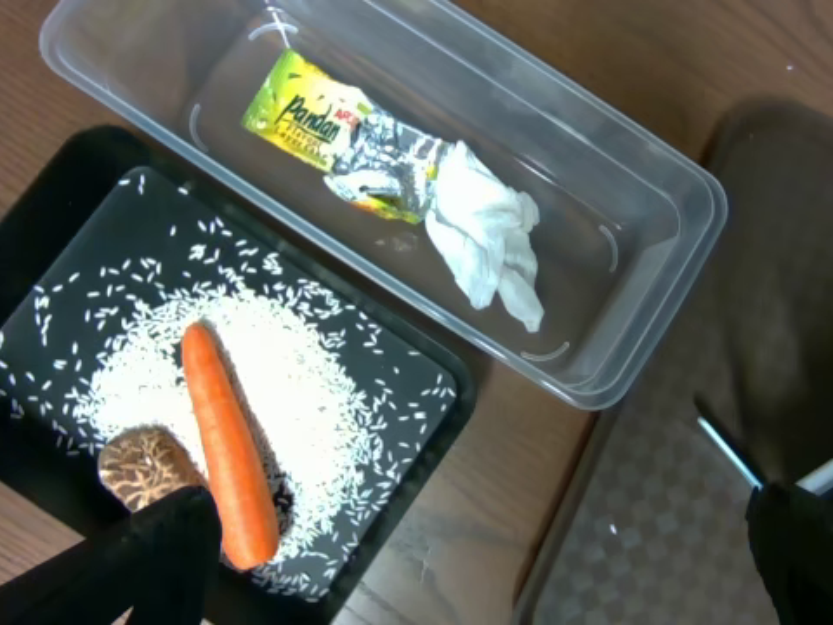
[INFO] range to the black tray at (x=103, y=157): 346 mm.
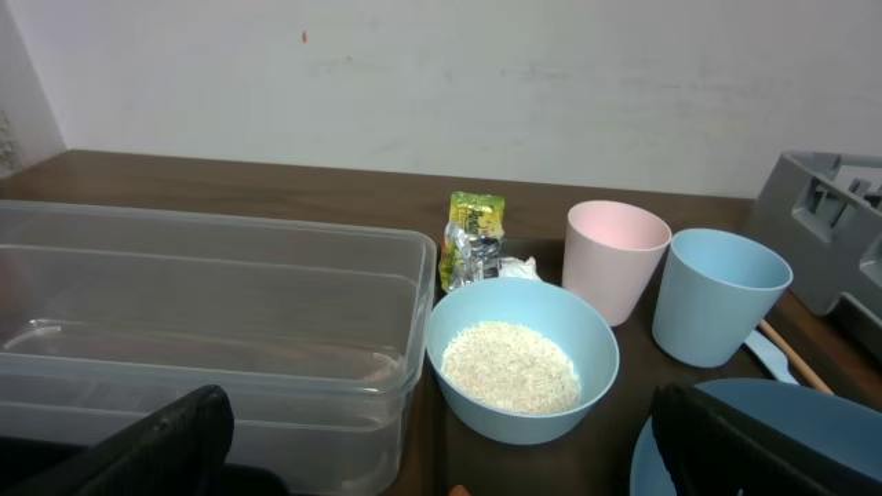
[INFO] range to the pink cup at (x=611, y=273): 326 mm.
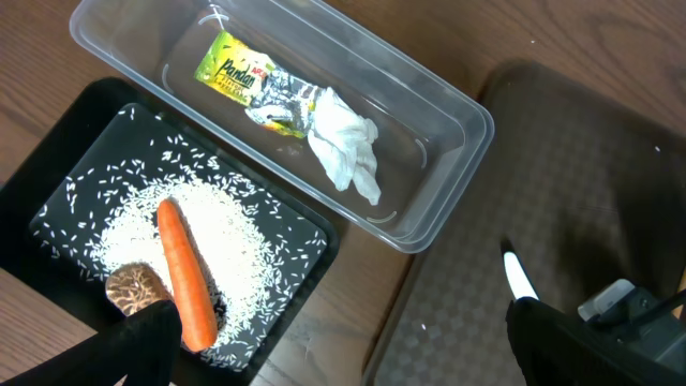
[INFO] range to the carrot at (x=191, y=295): 312 mm.
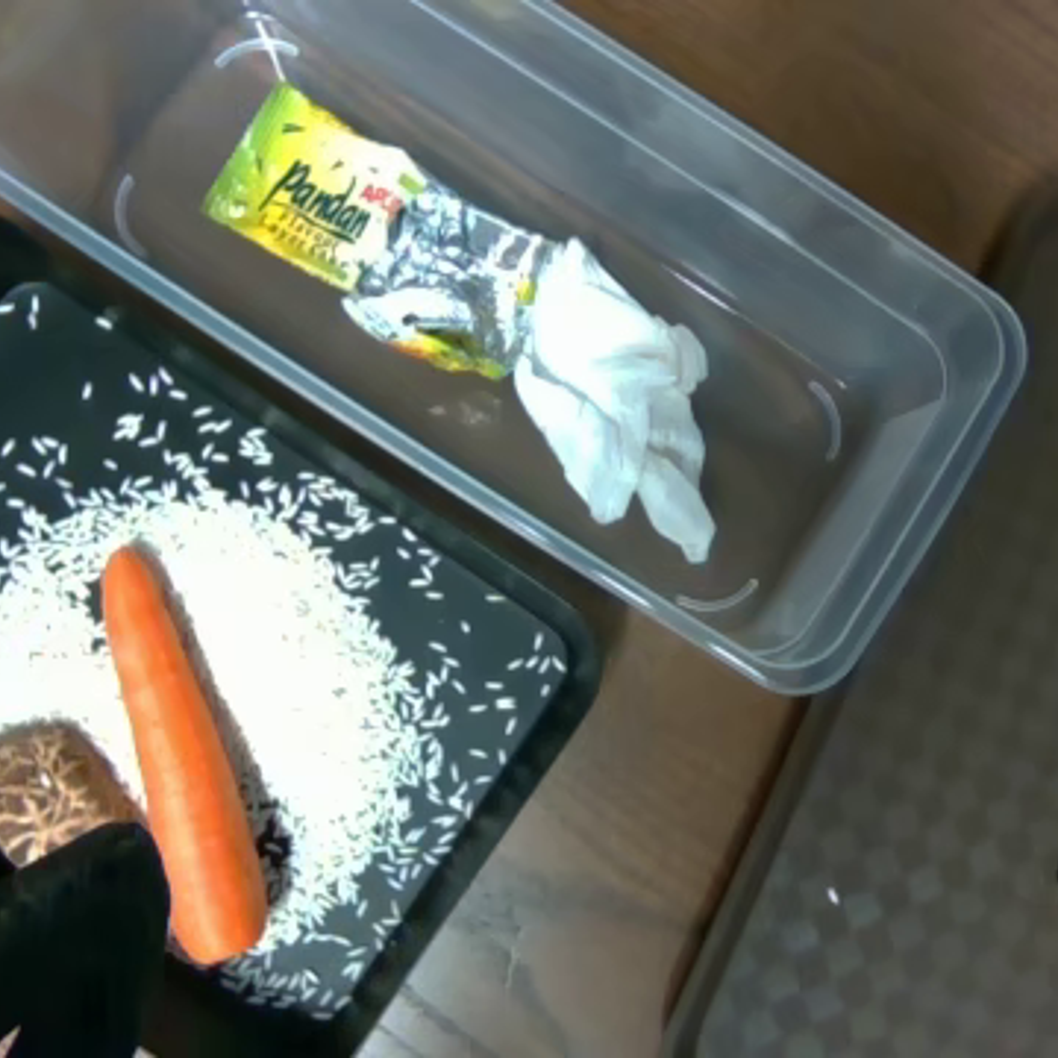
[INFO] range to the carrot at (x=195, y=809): 312 mm.
